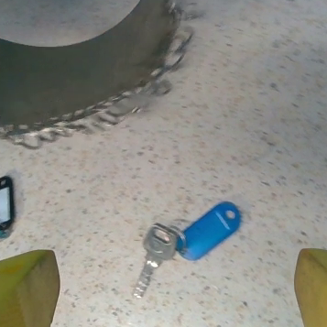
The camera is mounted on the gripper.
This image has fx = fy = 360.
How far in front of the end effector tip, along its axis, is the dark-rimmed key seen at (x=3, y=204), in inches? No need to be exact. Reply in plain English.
In the gripper's forward direction, the gap from the tips to the dark-rimmed key seen at (x=3, y=204) measures 7 in.

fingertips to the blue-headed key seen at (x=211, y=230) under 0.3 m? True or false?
True.

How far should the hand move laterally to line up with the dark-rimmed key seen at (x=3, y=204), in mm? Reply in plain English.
The side offset from the fingertips to the dark-rimmed key seen at (x=3, y=204) works out to 150 mm left.

